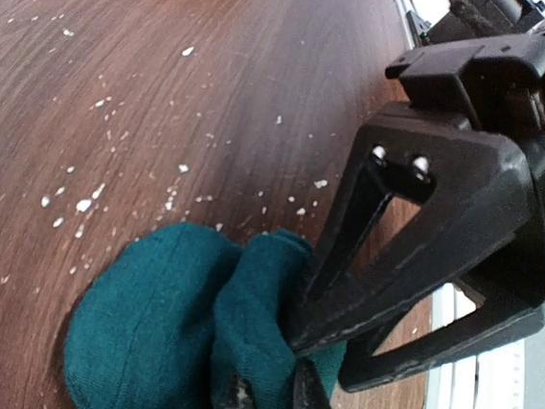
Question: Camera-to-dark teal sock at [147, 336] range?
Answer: Roughly 8.9 centimetres.

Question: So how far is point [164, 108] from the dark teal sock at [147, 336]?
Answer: Roughly 9.9 centimetres in a straight line.

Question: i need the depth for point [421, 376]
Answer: Its depth is about 14.4 centimetres.

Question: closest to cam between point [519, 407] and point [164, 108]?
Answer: Point [164, 108] is the nearer one.

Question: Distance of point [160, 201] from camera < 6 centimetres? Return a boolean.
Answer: false

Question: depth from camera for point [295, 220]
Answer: Estimated at 14.7 centimetres.

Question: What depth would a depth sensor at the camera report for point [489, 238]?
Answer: About 6.1 centimetres.

